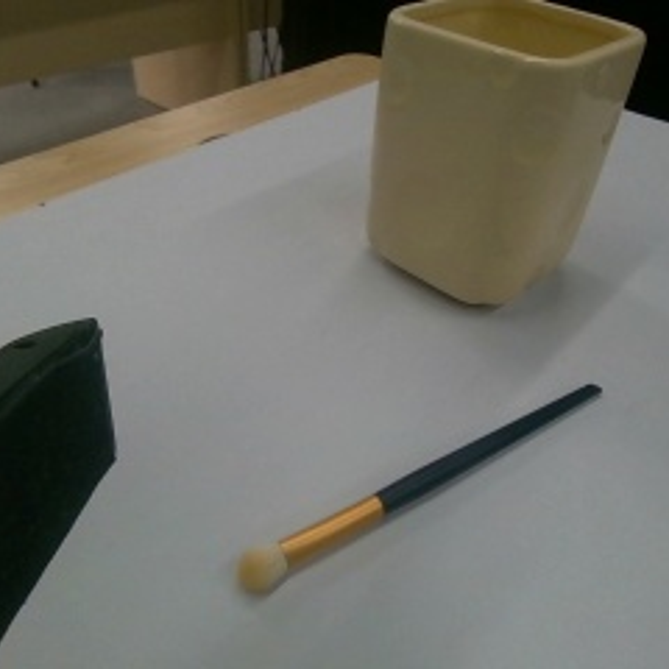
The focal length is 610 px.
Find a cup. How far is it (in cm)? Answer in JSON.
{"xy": [508, 71], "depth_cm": 20.6}
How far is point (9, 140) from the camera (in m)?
1.890
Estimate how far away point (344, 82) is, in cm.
54.6
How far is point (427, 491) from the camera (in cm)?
20.2
